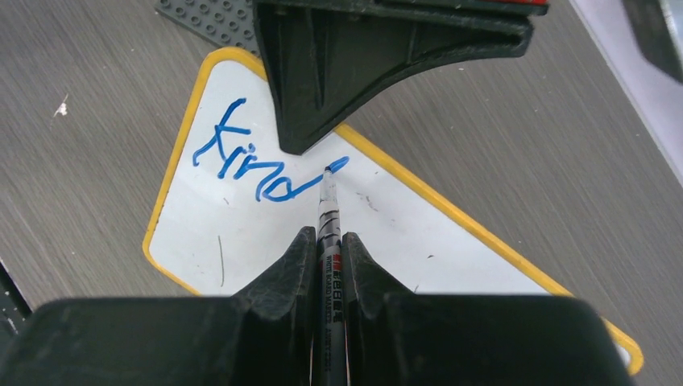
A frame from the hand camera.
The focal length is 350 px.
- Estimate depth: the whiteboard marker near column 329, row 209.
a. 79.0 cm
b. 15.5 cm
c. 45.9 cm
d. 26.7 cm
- b
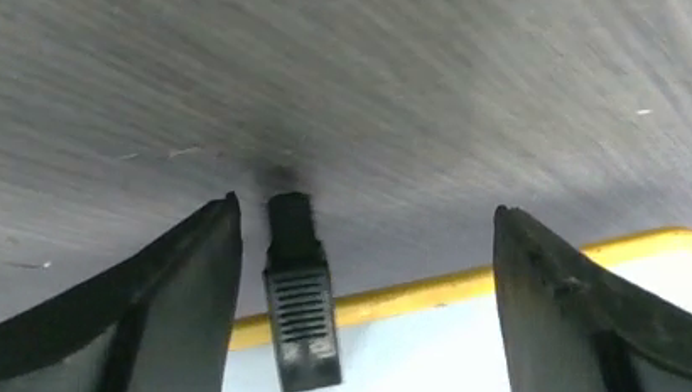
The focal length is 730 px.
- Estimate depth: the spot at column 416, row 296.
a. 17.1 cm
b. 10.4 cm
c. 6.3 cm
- a
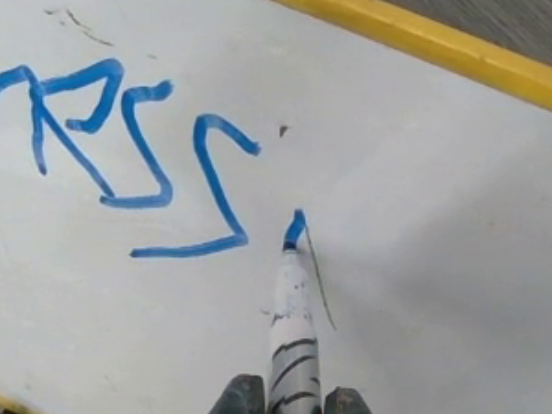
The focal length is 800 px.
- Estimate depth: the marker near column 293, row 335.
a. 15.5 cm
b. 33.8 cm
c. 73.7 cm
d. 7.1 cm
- a
